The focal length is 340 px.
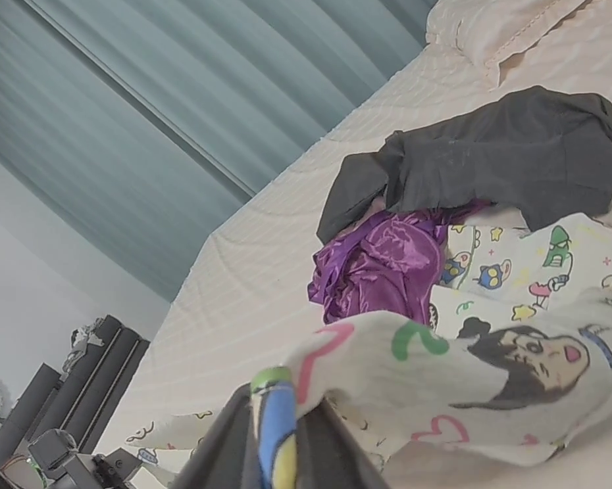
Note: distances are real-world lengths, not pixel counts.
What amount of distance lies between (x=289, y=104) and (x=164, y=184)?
1.01 meters

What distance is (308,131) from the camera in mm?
1698

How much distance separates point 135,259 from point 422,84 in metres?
2.58

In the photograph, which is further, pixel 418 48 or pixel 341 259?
pixel 418 48

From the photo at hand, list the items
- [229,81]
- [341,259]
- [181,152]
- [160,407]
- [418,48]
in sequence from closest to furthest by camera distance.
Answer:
[341,259], [160,407], [418,48], [229,81], [181,152]

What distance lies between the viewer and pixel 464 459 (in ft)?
0.93

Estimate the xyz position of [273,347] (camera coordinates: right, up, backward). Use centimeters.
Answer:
(-6.2, -20.4, -66.3)

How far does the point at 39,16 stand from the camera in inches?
54.15

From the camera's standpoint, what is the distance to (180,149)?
1872 millimetres

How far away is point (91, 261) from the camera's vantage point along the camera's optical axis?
2.61 m

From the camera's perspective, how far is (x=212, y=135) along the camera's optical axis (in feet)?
5.88

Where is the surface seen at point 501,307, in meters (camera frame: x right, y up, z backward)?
(0.200, -0.067, -0.328)

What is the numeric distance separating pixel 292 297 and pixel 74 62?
197.3 cm

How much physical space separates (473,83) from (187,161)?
1.67 metres

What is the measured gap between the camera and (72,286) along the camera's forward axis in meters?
2.42

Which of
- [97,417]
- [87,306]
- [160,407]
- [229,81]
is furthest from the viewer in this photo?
[87,306]

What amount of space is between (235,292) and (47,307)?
2499 millimetres

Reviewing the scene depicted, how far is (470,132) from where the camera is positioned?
0.43 meters

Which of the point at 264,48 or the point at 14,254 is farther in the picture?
the point at 14,254

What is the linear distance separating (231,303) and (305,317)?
15.69 inches

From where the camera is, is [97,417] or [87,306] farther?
[87,306]

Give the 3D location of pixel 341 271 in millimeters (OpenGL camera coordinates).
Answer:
(56, -44, -547)

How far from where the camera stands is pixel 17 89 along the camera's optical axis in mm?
1729
